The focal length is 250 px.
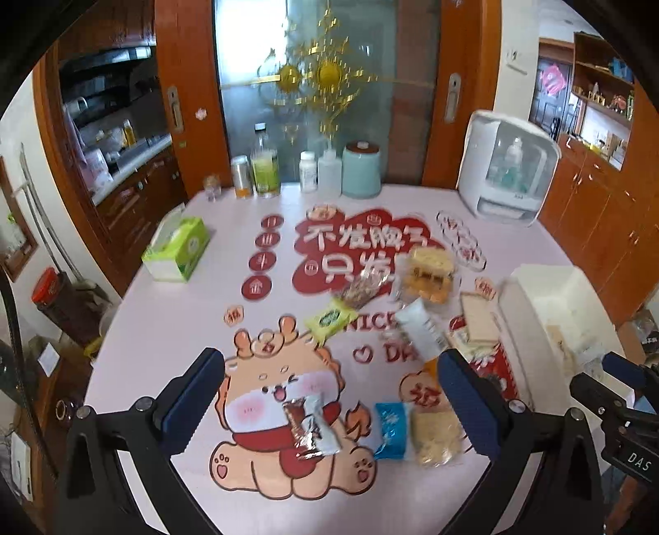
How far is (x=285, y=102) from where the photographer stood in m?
0.561

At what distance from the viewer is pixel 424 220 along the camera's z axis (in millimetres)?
579

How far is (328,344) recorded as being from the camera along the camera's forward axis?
0.358 metres

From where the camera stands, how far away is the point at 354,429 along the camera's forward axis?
272mm

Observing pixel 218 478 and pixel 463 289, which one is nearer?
pixel 218 478

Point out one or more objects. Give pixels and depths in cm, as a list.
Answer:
- blue packet (389, 428): 25.2 cm
- green tissue box (177, 249): 41.0 cm
- pink table (173, 329): 36.7 cm
- white dispenser cabinet (508, 176): 50.8 cm
- pale green canister (361, 168): 58.4 cm
- pale cracker bag (436, 438): 23.4 cm

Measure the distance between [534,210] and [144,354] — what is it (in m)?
0.977

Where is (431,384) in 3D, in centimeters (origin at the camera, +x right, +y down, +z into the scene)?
(14.3, 14.6, 30.9)

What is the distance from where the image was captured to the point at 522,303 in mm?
318

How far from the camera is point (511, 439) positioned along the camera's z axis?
49 mm

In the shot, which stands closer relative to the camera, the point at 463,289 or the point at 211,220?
the point at 463,289

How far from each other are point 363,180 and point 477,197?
0.305 metres

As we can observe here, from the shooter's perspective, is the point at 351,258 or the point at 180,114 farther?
the point at 180,114

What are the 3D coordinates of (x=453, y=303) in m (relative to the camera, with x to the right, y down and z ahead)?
(0.221, 0.043, 0.406)

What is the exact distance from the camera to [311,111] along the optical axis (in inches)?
22.77

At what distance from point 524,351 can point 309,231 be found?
482mm

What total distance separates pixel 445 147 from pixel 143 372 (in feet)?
2.951

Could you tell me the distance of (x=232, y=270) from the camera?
0.462 m
